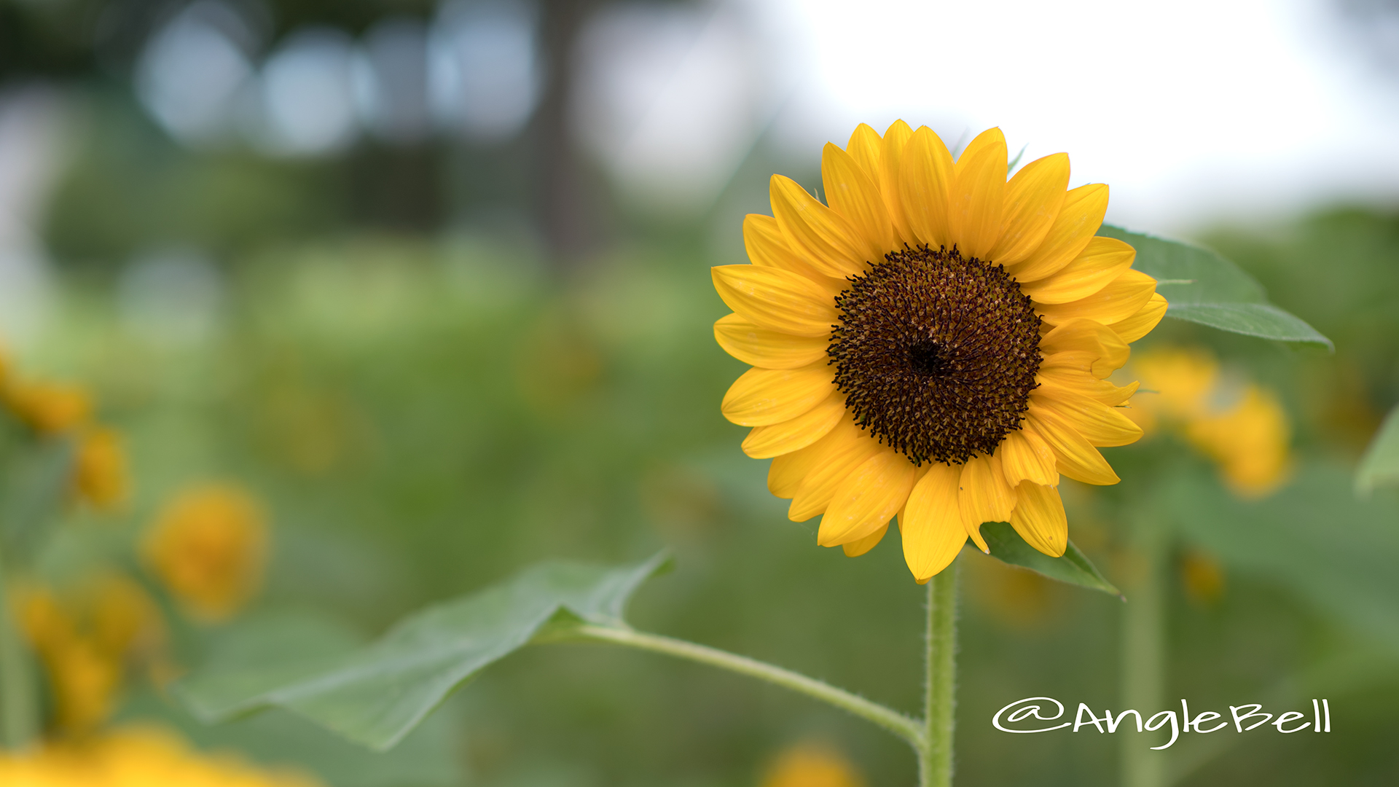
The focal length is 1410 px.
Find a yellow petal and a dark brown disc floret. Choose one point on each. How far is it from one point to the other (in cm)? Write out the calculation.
Yellow petal: pixel (978, 195), depth ≈ 39.5 cm
Dark brown disc floret: pixel (935, 353), depth ≈ 41.2 cm
Gap in the image plane ≈ 4.5 cm
Depth gap = 41.2 - 39.5 = 1.7 cm
Distance = √(gap in the image plane² + depth gap²) = √(4.5² + 1.7²) = 4.8 cm
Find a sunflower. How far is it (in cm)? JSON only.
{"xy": [930, 343], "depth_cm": 41.1}
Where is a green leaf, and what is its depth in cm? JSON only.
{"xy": [410, 654], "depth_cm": 46.9}
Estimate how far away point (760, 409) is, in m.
0.41
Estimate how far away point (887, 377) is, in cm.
41.3
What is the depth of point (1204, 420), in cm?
71.6
